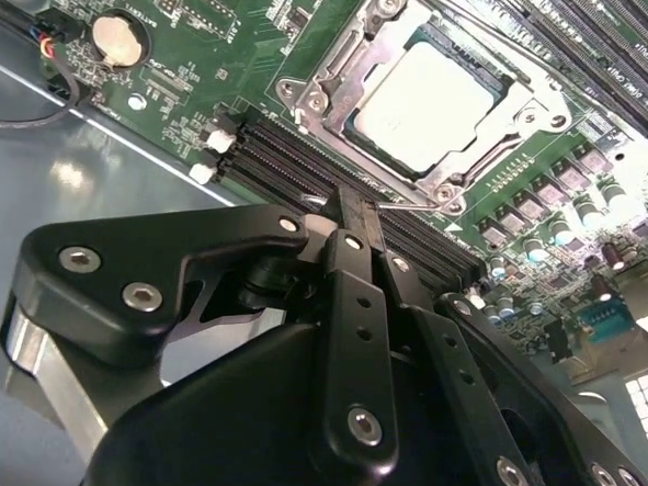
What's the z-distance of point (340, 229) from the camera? 0.122 m
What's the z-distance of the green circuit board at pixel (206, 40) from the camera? 0.172 m
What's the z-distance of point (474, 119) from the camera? 0.170 m
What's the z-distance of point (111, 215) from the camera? 0.178 m
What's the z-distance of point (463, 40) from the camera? 0.155 m
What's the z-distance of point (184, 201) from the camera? 0.203 m
